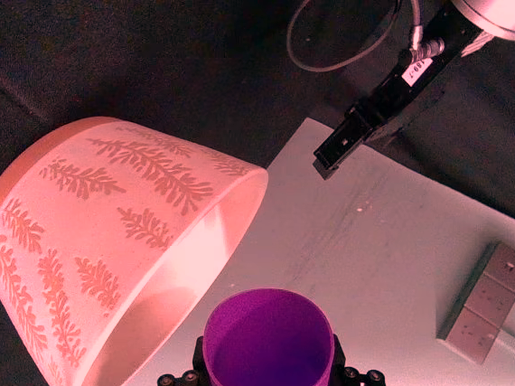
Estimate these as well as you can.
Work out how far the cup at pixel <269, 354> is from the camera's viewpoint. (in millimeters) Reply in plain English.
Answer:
Approximately 167 mm.
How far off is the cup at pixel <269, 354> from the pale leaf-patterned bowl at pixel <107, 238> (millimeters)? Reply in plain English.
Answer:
My estimate is 97 mm.
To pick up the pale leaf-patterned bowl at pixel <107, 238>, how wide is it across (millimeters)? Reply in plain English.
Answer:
I'd put it at 97 mm.
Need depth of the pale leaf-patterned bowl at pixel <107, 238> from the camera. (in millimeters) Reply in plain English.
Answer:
112 mm from the camera.
